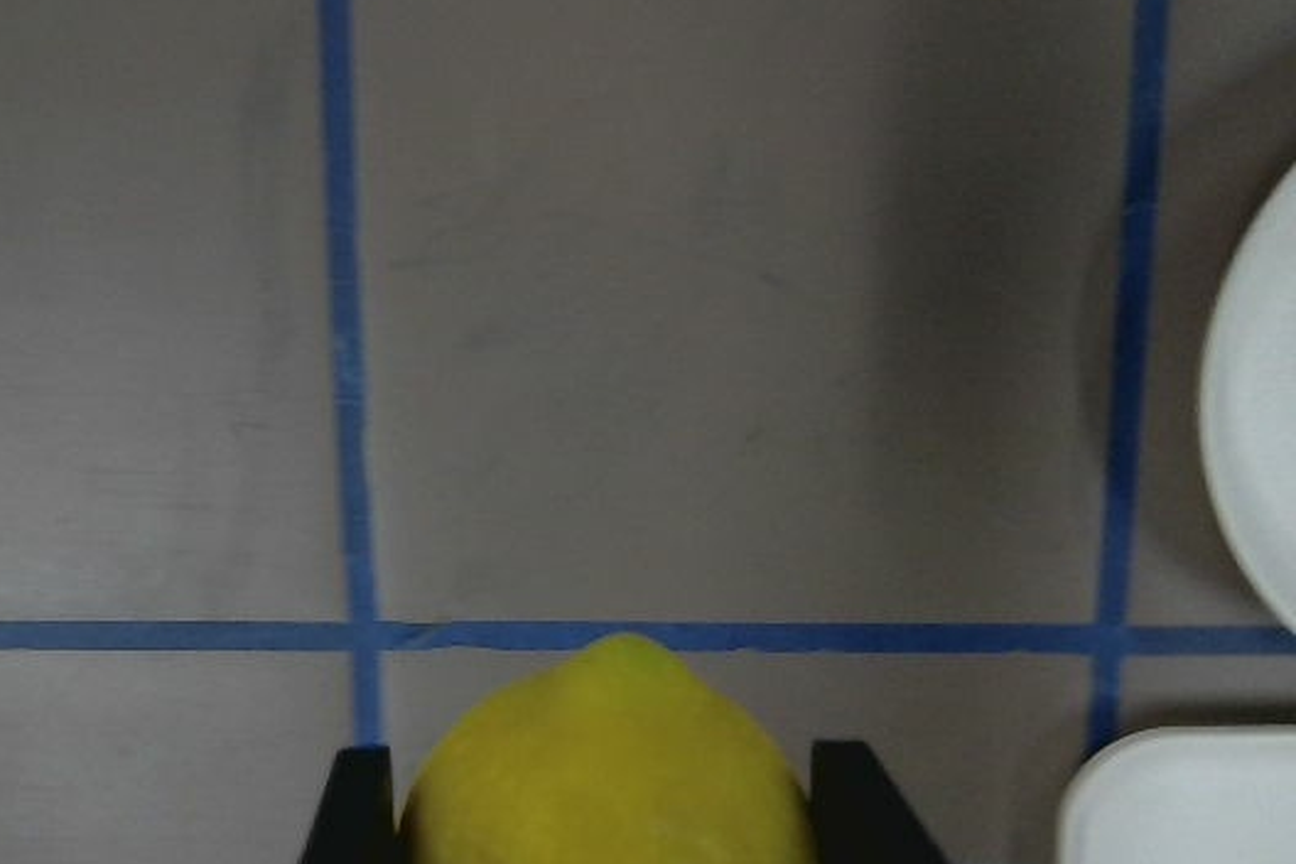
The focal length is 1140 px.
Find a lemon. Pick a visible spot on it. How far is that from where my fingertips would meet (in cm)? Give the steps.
Where the fingertips would meet: pixel (599, 803), depth ≈ 16.0 cm
Lemon: pixel (605, 828), depth ≈ 13.5 cm
Forward = object depth - fingertip depth = 13.5 - 16.0 = -2.5 cm
Right of the fingertips ≈ -0.1 cm
Down from the fingertips ≈ -0.6 cm
Total distance = √(forward² + right² + down²) = √((-2.5)² + (-0.1)² + (-0.6)²) = 2.6 cm
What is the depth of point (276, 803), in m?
0.38
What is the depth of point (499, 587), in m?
0.37
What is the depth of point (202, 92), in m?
0.34
